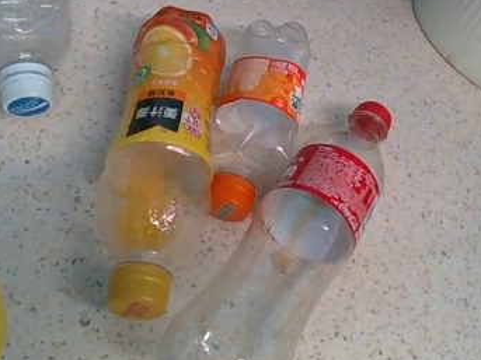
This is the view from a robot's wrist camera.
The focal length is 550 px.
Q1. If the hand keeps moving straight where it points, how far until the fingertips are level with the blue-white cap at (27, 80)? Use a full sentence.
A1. The axial distance from the jaws to the blue-white cap at (27, 80) is 22.7 centimeters.

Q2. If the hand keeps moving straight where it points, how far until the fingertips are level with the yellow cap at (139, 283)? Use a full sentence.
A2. The axial distance from the jaws to the yellow cap at (139, 283) is 12.5 centimeters.

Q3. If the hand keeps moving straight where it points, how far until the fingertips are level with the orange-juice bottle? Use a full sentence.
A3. The axial distance from the jaws to the orange-juice bottle is 17.5 centimeters.

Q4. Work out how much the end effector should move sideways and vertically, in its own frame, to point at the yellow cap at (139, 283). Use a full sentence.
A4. To center the yellow cap at (139, 283) on the tool axis, the gripper moves 6.4 centimeters left and 12.1 centimeters down.

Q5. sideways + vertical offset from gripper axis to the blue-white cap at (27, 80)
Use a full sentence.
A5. The in-plane displacement from the gripper axis to the blue-white cap at (27, 80) amounts to 14.8 centimeters left and 6.1 centimeters down.

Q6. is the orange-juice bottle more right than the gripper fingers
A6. No.

